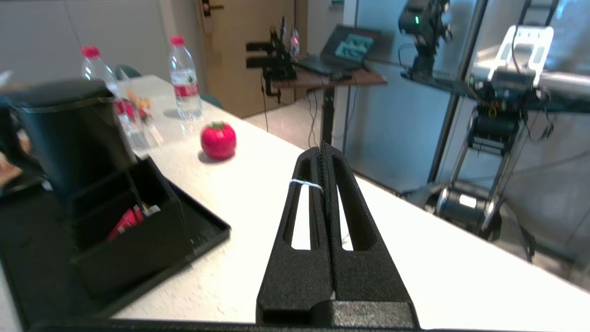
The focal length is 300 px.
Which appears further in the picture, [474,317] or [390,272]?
[474,317]

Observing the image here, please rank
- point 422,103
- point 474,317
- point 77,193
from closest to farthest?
point 474,317 → point 77,193 → point 422,103

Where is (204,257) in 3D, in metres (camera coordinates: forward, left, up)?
(0.409, 0.126, -0.129)

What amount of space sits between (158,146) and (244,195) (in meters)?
0.30

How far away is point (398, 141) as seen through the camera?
1653 mm

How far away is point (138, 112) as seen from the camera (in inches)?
32.16

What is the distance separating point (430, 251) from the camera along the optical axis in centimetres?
41.1

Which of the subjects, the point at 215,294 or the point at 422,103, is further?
the point at 422,103

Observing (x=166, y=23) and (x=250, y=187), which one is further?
(x=166, y=23)

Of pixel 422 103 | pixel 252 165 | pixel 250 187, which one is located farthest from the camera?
pixel 422 103

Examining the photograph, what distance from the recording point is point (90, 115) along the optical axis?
43.7 cm

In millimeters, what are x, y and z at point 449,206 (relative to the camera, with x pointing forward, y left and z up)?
(1073, -559, -152)

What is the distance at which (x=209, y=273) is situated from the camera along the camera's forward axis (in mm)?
386

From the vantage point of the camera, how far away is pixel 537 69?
0.98 metres

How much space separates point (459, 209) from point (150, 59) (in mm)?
2177

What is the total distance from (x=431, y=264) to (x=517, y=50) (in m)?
1.02

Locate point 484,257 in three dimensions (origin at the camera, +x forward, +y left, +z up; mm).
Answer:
(400, -257, -127)

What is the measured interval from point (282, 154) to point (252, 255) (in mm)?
284

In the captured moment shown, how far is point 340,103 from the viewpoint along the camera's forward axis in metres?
1.89

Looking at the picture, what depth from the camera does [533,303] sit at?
342mm

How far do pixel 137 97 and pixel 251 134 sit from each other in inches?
20.41

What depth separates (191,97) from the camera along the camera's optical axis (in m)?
0.80

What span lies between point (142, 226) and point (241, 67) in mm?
2634
